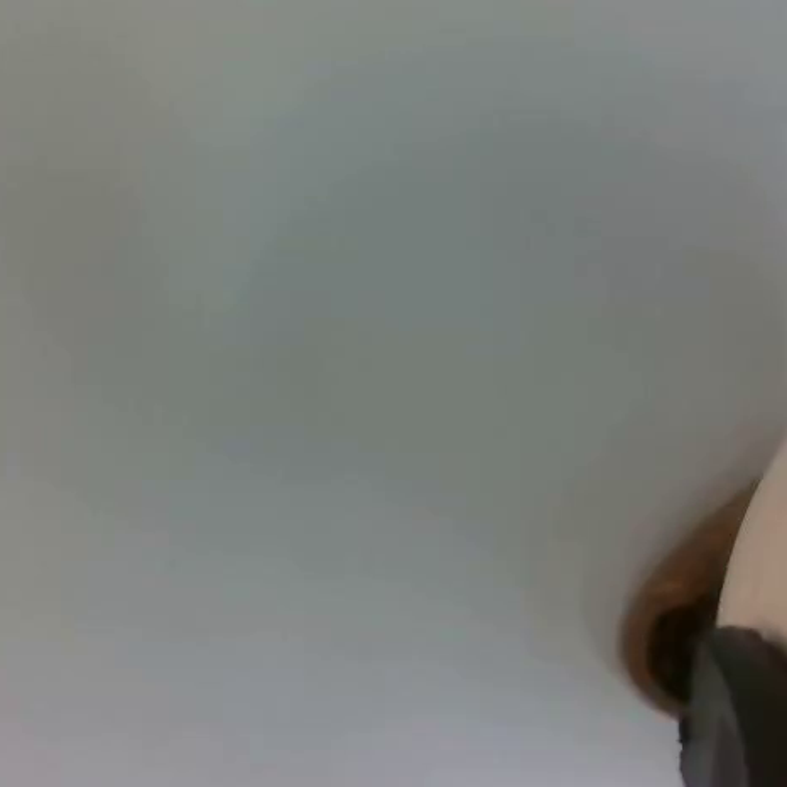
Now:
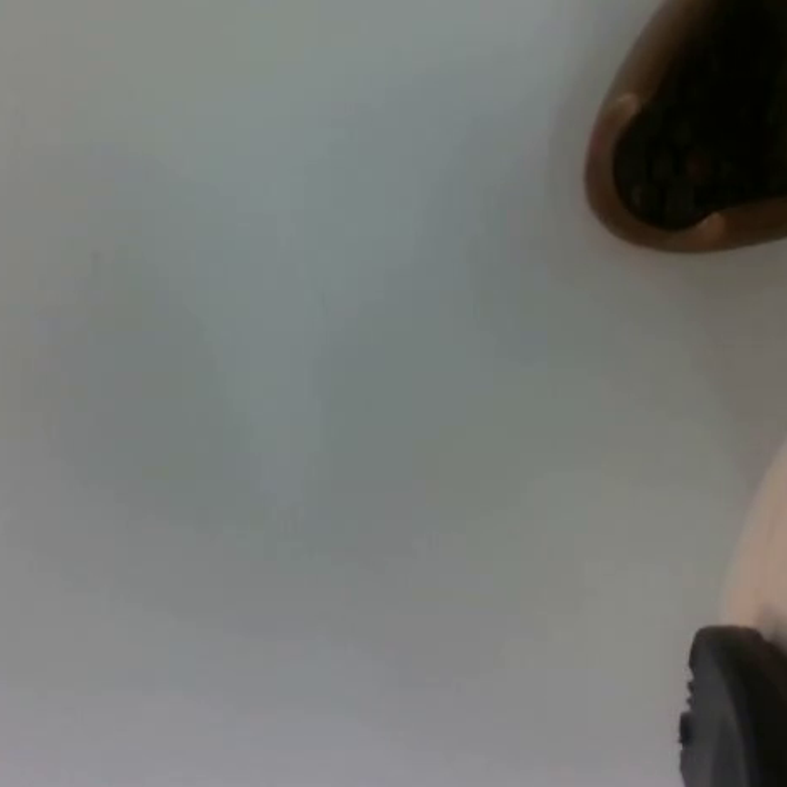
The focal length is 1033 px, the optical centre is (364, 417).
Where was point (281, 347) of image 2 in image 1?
[290, 702]
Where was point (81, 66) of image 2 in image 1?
[186, 397]
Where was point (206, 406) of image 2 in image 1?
[206, 739]
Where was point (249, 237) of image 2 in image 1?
[290, 592]
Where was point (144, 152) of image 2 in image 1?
[219, 489]
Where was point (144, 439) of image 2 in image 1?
[139, 757]
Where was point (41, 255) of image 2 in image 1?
[97, 558]
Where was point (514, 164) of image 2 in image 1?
[541, 591]
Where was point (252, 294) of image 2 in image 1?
[278, 646]
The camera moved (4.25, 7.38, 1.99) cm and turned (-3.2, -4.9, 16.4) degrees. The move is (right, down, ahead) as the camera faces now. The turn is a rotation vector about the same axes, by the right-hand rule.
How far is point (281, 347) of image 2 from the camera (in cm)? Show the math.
Same point in image 1: (290, 702)
Lens distortion: small
Without the rotation = (290, 702) rotated by (3.2, 4.9, -16.4) degrees = (452, 638)
Shift in y = 638 - 347 = 291 px
Pixels from centre = 638 - 417 = 221 px
Depth = (focal length × move down - pixels from centre × move ahead) / shift = (1033 × 7.38 - 221 × 1.99) / 291 = (7623.54 - 439.79) / 291 = 7183.75 / 291 = 24.7 cm
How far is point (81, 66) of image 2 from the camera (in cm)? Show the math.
Same point in image 1: (186, 397)
Lens distortion: small
Without the rotation = (186, 397) rotated by (3.2, 4.9, -16.4) degrees = (268, 379)
Shift in y = 379 - 66 = 313 px
Pixels from centre = 379 - 417 = -38 px
Depth = (focal length × move down - pixels from centre × move ahead) / shift = (1033 × 7.38 - (-38) × 1.99) / 313 = (7623.54 - (-75.62)) / 313 = 7699.16 / 313 = 24.6 cm
